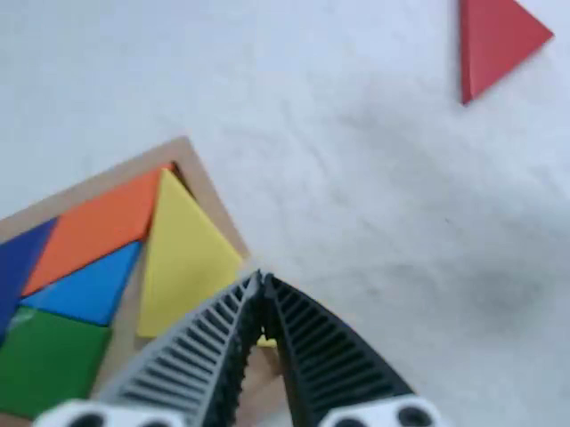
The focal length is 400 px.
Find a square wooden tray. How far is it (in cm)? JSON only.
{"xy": [209, 190], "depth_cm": 20.0}
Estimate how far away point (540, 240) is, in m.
0.20
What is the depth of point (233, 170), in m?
0.20
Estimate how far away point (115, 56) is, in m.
0.23
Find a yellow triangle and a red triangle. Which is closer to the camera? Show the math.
Yellow triangle: at (182, 254), depth ≈ 18.8 cm
Red triangle: at (495, 39), depth ≈ 23.1 cm
Comparison: 18.8 < 23.1
Closer to the camera: yellow triangle
